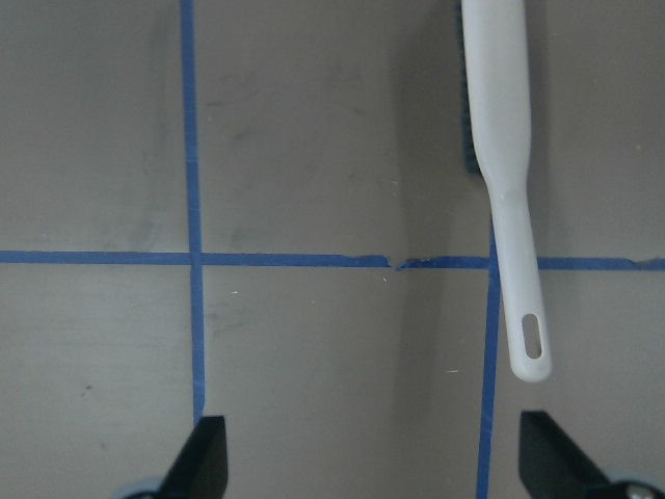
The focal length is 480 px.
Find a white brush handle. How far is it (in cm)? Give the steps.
Position in the image: (517, 265)
Endpoints: (509, 191), (533, 381)
Apparent size = √((533 − 509)² + (381 − 191)²) = 192 px
Actual size ≈ 12.2 cm
Depth = focal length × actual size ÷ apparent size = 480 × 12.2 ÷ 192 = 30.5 cm
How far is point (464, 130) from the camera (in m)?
0.370
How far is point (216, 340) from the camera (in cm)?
39.5
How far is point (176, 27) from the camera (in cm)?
36.3
